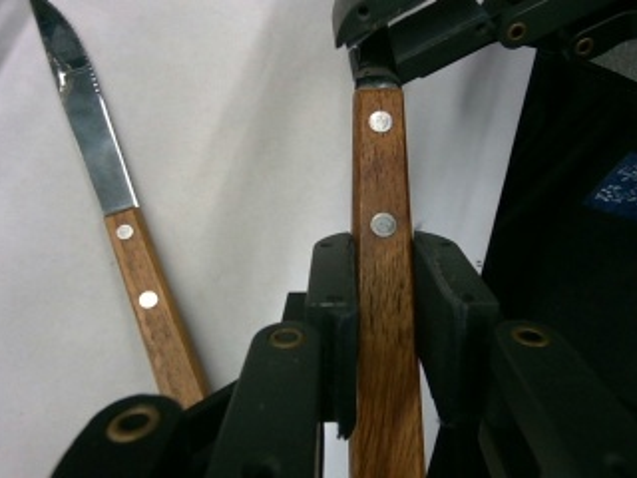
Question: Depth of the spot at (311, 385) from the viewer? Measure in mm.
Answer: 56mm

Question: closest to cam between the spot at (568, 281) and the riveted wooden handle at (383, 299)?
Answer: the riveted wooden handle at (383, 299)

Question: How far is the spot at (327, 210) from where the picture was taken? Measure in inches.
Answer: 7.2in

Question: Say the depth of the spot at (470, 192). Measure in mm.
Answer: 190mm

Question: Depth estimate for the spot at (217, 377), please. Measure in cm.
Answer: 16.8cm

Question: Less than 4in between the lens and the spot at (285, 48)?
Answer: no

